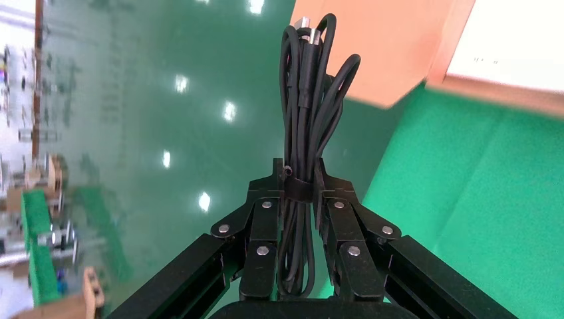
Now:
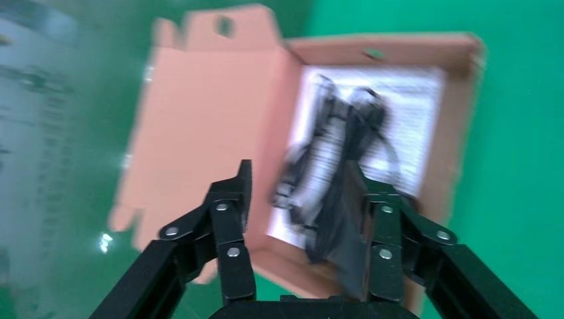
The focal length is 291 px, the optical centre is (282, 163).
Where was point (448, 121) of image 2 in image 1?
out of view
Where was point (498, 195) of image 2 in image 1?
out of view
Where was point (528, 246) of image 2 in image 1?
out of view
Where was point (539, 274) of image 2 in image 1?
out of view
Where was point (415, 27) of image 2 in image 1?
out of view
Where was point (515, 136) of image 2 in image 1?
out of view
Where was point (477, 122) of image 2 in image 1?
out of view
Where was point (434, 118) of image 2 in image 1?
out of view
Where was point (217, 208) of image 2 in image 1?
on the gripper
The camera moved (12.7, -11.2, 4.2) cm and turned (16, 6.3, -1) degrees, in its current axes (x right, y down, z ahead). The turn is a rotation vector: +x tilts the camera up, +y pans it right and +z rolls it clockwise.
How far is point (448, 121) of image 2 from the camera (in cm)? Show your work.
Match in image 1: out of view, so can't triangulate
Depth by eye ≈ 29.1 cm
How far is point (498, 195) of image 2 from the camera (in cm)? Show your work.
Match in image 1: out of view, so can't triangulate
Depth by eye ≈ 26.1 cm
